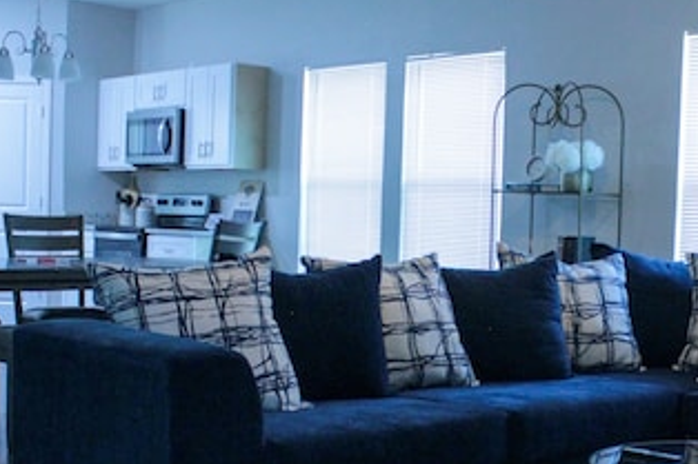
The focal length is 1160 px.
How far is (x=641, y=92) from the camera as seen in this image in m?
5.86

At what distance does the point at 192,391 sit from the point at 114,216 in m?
6.88

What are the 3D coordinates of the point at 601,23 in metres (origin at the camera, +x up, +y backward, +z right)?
(1.10, -6.06, 1.32)

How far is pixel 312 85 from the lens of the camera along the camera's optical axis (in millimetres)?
7910

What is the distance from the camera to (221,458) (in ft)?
9.46

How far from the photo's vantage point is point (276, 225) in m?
8.21

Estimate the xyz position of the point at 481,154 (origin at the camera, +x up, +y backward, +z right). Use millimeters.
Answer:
(450, -6729, 765)

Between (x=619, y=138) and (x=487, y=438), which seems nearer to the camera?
(x=487, y=438)

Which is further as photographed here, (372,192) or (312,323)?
(372,192)

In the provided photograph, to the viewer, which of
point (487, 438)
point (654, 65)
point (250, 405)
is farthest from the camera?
point (654, 65)

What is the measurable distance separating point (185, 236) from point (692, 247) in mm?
3860

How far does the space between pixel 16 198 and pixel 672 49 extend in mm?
5614

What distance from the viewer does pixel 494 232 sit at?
21.8 ft

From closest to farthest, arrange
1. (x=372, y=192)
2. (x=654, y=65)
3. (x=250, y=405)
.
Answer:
(x=250, y=405), (x=654, y=65), (x=372, y=192)

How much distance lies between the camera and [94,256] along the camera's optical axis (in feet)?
28.3

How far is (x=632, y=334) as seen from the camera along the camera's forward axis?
15.1 feet

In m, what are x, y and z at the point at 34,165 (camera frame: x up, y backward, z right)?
(0.50, -9.39, -2.40)

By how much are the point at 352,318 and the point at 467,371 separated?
0.54 m

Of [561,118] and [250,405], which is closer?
[250,405]

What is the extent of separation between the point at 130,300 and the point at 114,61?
6404mm

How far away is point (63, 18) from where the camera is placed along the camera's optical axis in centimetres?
934

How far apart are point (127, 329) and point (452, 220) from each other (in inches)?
151

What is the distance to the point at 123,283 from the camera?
3.46m
